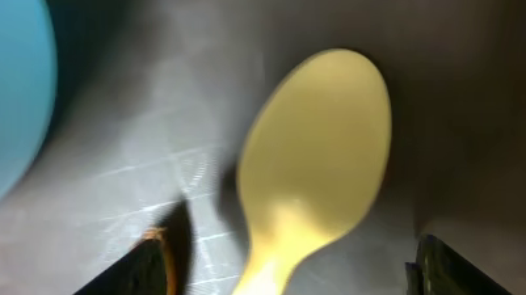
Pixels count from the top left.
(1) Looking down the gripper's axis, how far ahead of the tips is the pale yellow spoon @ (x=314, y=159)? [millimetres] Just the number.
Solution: 19
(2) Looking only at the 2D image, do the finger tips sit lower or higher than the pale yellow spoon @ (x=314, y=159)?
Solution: lower
